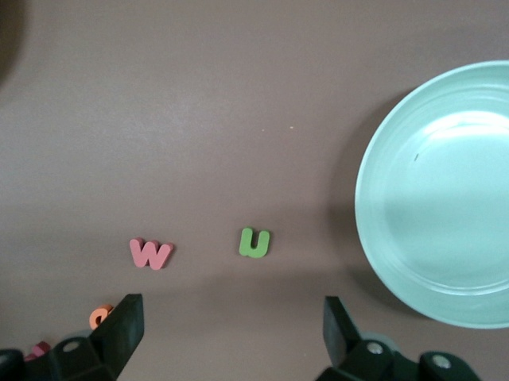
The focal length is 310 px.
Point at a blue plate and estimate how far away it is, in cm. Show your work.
Pixel: (432, 192)
Edge pixels: (432, 79), (432, 317)
Size in the image = 317 − 79 = 238 px
Actual size ≈ 18.1 cm
Depth = focal length × actual size / size in the image = 310 × 18.1 / 238 = 23.6 cm
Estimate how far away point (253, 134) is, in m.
0.257
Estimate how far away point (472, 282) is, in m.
0.251
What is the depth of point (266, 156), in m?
0.258
